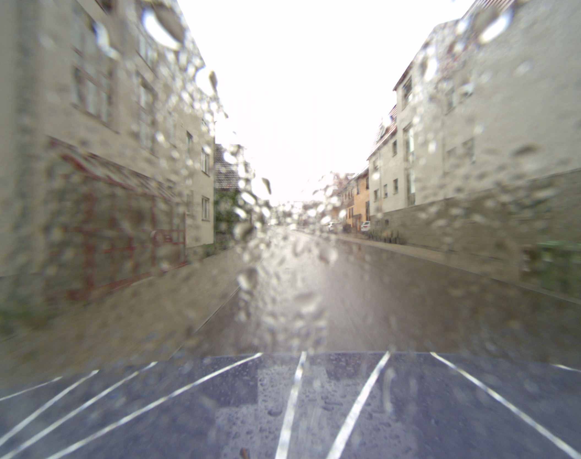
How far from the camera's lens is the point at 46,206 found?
15.3 ft

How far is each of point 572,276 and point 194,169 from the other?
45.5 feet

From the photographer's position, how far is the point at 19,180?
437 centimetres

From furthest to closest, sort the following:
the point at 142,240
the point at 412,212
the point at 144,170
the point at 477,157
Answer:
the point at 412,212, the point at 477,157, the point at 144,170, the point at 142,240

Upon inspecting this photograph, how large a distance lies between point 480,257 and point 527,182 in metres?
3.36

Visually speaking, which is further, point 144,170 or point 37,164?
point 144,170

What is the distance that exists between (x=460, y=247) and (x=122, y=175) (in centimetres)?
1282

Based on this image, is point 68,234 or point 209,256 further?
point 209,256

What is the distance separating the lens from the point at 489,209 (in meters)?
9.01

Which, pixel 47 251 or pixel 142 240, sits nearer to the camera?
pixel 47 251

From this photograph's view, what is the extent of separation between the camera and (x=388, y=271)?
8.25 metres

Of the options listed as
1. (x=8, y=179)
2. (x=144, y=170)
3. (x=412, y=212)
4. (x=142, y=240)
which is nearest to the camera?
(x=8, y=179)

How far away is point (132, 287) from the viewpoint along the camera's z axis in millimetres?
5954

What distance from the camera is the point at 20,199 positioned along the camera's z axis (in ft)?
14.4

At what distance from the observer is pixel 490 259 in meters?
9.05

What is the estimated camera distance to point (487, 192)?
9115 mm

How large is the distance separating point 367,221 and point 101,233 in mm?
26339

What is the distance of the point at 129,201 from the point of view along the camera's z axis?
5.88 m

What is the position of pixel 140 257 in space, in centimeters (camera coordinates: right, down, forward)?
(-361, 68, 635)

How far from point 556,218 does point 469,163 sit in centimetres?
453

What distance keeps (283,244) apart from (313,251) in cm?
534

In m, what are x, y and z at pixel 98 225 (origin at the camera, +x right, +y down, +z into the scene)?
(-3.59, -0.08, 4.97)

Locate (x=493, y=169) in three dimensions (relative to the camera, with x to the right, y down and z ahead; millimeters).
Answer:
(7526, -2204, 8745)
